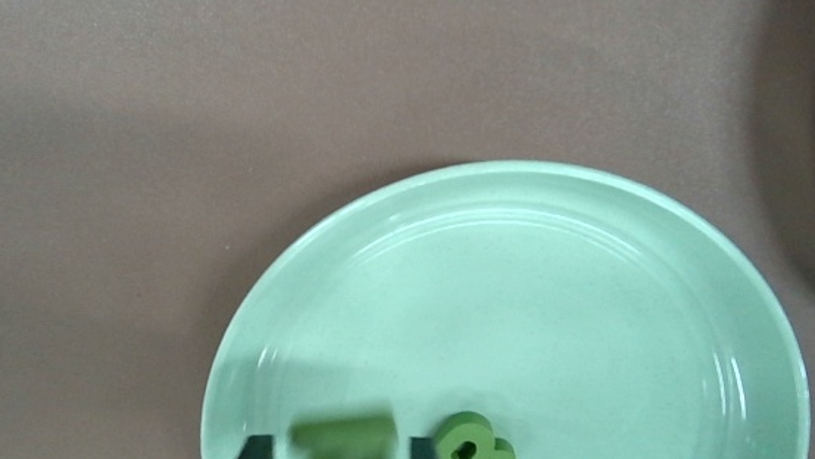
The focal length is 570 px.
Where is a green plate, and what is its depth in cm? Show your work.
Location: (555, 300)
Edge pixels: (207, 395), (805, 384)
Apparent span = √((805 - 207)² + (395 - 384)²) = 598 px
Real span ≈ 18.8 cm
Distance = focal length · real span / apparent span = 570 · 18.8 / 598 = 17.9 cm
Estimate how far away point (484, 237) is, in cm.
19.0
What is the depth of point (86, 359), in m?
0.214
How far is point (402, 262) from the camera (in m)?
0.193
